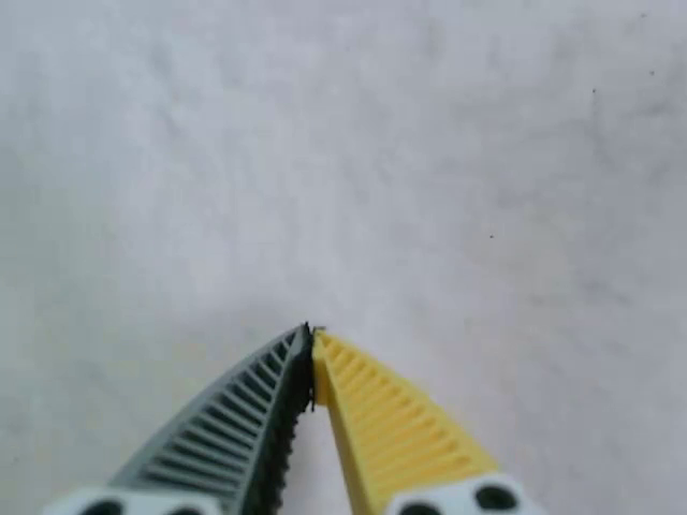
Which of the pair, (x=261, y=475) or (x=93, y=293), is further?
(x=93, y=293)

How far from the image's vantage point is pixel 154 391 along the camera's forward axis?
142mm

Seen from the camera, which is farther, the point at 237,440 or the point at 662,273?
the point at 662,273

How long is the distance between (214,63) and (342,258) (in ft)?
0.257

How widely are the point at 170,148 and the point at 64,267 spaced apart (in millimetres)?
49

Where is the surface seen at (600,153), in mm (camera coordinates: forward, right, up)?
(146, 77, 32)

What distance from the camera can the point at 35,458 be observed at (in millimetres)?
141

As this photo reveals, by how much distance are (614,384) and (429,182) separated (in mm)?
77

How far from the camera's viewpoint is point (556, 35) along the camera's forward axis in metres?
0.154

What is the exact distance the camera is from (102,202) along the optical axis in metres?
0.154

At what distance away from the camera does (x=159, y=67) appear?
161 mm

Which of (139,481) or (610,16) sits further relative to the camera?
(610,16)

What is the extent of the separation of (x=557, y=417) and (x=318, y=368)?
69mm

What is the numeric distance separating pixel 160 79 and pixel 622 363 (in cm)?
16.6

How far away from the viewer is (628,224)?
0.142m

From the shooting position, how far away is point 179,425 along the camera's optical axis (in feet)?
0.305

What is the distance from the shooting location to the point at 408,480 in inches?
3.29

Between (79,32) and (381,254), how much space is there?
0.128 metres

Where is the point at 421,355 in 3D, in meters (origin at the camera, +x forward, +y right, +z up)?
(0.140, 0.022, -0.027)

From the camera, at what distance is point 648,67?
0.492 ft

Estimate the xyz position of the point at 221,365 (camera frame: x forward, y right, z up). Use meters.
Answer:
(0.142, -0.036, -0.030)
